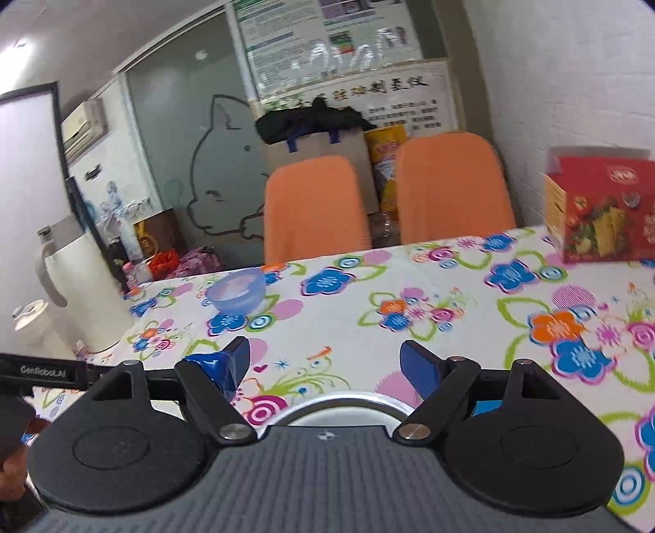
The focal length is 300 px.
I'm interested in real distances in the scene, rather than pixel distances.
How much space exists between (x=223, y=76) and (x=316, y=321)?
1.50 metres

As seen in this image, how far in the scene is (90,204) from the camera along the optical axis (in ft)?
6.24

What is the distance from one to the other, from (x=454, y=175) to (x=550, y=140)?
347 millimetres

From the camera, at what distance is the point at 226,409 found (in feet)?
0.21

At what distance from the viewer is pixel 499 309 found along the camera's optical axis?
33.2cm

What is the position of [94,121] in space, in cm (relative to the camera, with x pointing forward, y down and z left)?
(144.4, -99.4, 158.6)

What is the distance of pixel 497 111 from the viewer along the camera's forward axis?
3.431 ft

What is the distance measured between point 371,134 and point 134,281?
4.760 feet

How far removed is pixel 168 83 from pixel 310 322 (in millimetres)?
1748

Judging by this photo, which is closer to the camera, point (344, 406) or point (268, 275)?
point (344, 406)

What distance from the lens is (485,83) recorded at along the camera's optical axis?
1061mm

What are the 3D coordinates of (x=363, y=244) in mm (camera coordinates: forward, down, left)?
(941, -75, -109)

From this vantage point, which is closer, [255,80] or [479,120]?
[479,120]

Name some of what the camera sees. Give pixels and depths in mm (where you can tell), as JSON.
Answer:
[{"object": "round metal-rimmed dish", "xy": [348, 403], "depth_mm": 225}, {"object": "black bar", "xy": [42, 371]}]

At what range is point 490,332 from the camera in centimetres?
30.4

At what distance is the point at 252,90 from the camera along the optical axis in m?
1.30

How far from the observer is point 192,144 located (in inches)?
60.34

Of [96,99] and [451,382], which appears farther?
[96,99]
